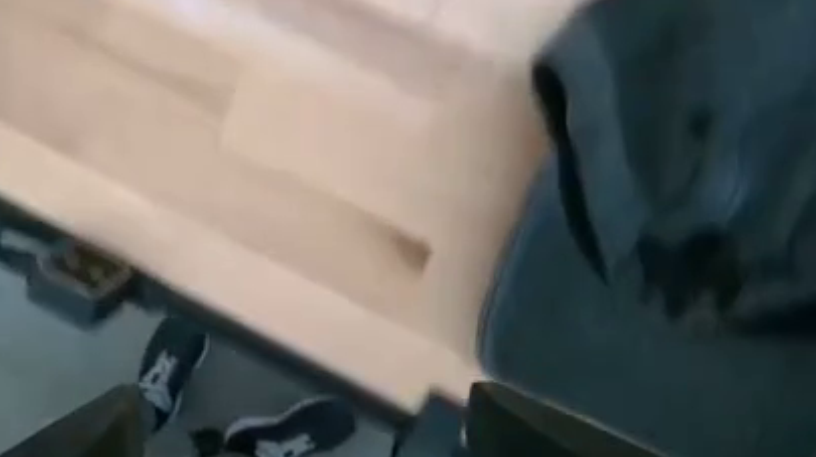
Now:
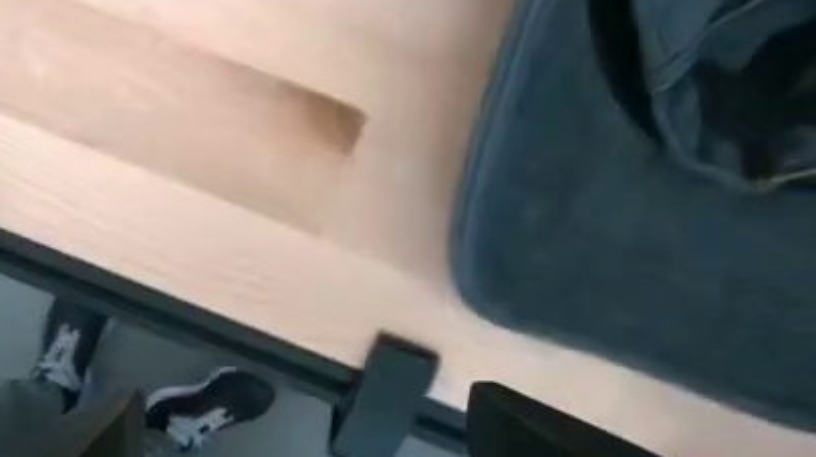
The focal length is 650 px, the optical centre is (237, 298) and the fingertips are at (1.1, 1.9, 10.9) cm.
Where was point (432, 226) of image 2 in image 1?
[468, 328]
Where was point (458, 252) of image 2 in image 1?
[483, 346]
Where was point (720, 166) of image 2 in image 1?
[651, 306]
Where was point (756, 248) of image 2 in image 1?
[689, 364]
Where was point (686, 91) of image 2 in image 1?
[630, 263]
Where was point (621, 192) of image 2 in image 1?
[593, 318]
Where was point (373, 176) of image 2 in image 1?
[434, 291]
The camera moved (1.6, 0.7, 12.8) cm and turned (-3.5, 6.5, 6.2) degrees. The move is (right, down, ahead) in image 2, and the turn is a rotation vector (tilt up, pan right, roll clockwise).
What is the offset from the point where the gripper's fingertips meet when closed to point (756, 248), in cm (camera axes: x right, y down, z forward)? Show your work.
Same point in image 1: (689, 364)
Lens distortion: small
Without the rotation = (689, 364) rotated by (3.5, -6.5, -6.2) degrees = (589, 279)
Shift in x = 589 - 756 = -167 px
Pixels from centre = 589 - 237 = 352 px
Depth = (focal length * move right - pixels from centre * move ahead) / shift = (650 * 1.6 - 352 * 12.8) / (-167) = (1040 - 4505.6) / (-167) = -3465.6 / (-167) = 20.8 cm
Right of the camera ≈ 16.8 cm
Down from the camera ≈ -1.6 cm
Offset = (right, down, depth) - fingertips = (16.8, -1.6, 20.8) - (1.1, 1.9, 10.9) = (15.7, -3.5, 9.9) cm
Is that point where the fingertips would close? no
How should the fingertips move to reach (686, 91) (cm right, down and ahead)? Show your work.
Same point in image 1: (630, 263)
Lens distortion: small
Without the rotation = (630, 263) rotated by (3.5, -6.5, -6.2) degrees = (530, 190)
Shift in x = 530 - 686 = -156 px
Pixels from centre = 530 - 237 = 293 px
Depth = (focal length * move right - pixels from centre * move ahead) / shift = (650 * 1.6 - 293 * 12.8) / (-156) = (1040 - 3750.4) / (-156) = -2710.4 / (-156) = 17.4 cm
Right of the camera ≈ 12.2 cm
Down from the camera ≈ -5.6 cm
Offset = (right, down, depth) - fingertips = (12.2, -5.6, 17.4) - (1.1, 1.9, 10.9) = (11.1, -7.5, 6.5) cm
Is that point where the fingertips would close? no
